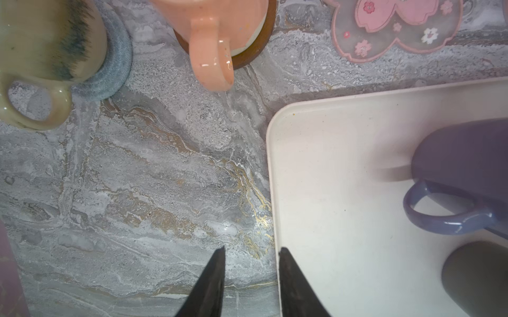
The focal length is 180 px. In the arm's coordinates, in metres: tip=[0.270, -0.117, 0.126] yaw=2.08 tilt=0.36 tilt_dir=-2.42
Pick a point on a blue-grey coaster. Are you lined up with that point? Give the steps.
Blue-grey coaster: at (101, 86)
Going straight down, the gripper lands at: (258, 189)
Error right in the image ≈ -0.180 m
Error up in the image ≈ 0.112 m
Image right, in the arm's axes = (cos(yaw), sin(yaw)) = (cos(2.08), sin(2.08)) = (-0.487, 0.873)
Image up, in the arm's axes = (-sin(yaw), cos(yaw)) = (-0.873, -0.487)
Move = error right × image right + error up × image up = -0.180 × (-0.487, 0.873) + 0.112 × (-0.873, -0.487) = (-0.010, -0.212) m
Goal = tip + move = (0.270, -0.117) + (-0.010, -0.212) = (0.260, -0.329) m
Length of the move = √((-0.010)² + (-0.212)²) = 0.212 m
Lined up (within 0.02 m)? 0.212 ≥ 0.02, so no
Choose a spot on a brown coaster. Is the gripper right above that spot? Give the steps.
Brown coaster: at (249, 54)
Going straight down, the gripper lands at: (258, 189)
Error right in the image ≈ -0.008 m
Error up in the image ≈ 0.136 m
Image right, in the arm's axes = (cos(yaw), sin(yaw)) = (cos(2.08), sin(2.08)) = (-0.487, 0.873)
Image up, in the arm's axes = (-sin(yaw), cos(yaw)) = (-0.873, -0.487)
Move = error right × image right + error up × image up = -0.008 × (-0.487, 0.873) + 0.136 × (-0.873, -0.487) = (-0.115, -0.073) m
Goal = tip + move = (0.270, -0.117) + (-0.115, -0.073) = (0.155, -0.190) m
Length of the move = √((-0.115)² + (-0.073)²) = 0.136 m
Lined up (within 0.02 m)? 0.136 ≥ 0.02, so no
